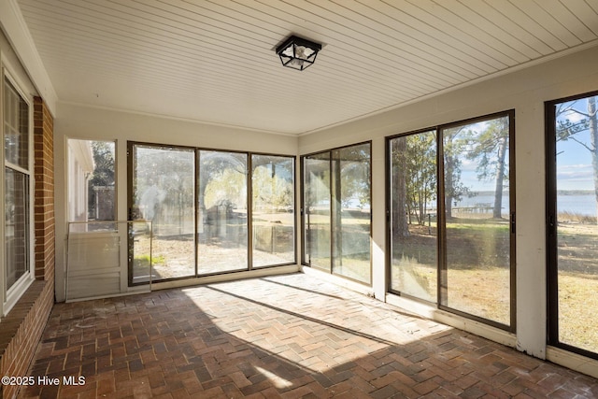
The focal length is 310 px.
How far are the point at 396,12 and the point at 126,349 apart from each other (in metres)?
3.63

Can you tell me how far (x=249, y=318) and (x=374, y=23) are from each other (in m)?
3.26

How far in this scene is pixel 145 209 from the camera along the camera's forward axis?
484cm

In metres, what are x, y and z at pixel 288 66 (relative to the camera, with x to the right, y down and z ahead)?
(-0.10, -1.21, 2.87)

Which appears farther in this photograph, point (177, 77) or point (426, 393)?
point (177, 77)

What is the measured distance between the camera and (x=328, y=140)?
5512 millimetres

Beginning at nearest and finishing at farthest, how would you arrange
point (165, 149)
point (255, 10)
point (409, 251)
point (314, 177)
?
point (255, 10) → point (409, 251) → point (165, 149) → point (314, 177)

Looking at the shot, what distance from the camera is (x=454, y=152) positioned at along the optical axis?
11.9ft

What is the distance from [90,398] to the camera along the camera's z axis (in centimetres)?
223

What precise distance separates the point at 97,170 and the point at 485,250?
5.20 metres

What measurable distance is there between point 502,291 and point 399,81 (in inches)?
95.8

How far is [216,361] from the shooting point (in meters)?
2.77

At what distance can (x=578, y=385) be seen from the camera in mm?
2436

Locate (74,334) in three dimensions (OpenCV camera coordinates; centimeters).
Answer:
(-233, 140, 327)

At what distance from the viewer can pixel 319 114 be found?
15.5 feet

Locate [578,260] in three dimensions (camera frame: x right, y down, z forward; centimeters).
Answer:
(242, 52, 272)

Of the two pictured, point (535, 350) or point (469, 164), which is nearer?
point (535, 350)

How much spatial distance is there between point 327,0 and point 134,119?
12.3 feet

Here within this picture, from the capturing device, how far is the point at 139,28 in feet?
7.66

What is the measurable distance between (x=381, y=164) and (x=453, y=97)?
1.25 meters

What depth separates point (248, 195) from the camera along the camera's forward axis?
5773 millimetres

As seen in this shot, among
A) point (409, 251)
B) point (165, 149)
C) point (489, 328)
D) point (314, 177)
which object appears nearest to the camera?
point (489, 328)

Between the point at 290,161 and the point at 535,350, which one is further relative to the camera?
the point at 290,161
